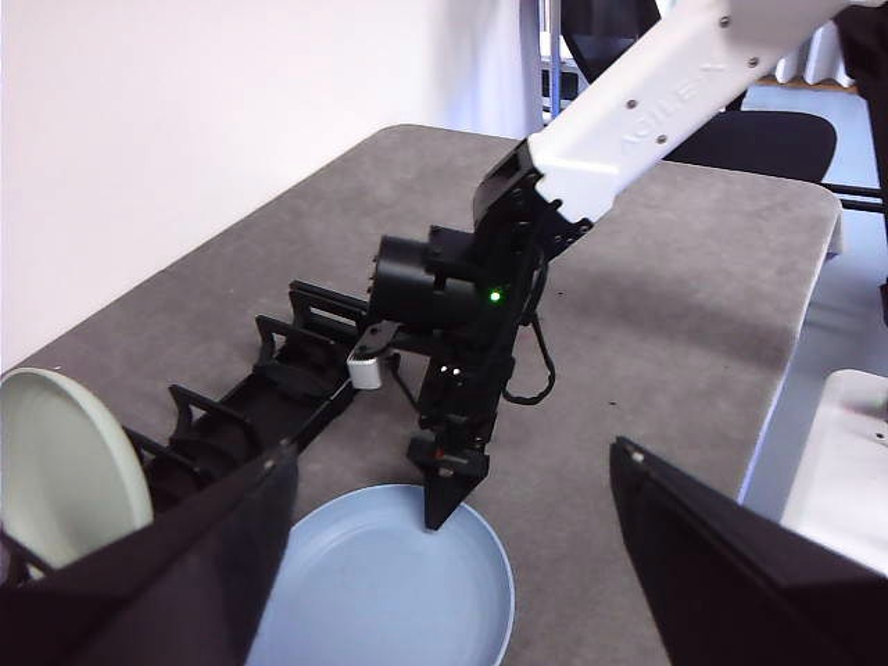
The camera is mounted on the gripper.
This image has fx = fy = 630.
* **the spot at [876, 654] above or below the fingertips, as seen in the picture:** Below
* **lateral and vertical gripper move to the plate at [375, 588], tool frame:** Left by 2.4 in and down by 11.2 in
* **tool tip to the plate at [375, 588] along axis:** 10.8 in
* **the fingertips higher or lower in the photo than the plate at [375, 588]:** Higher
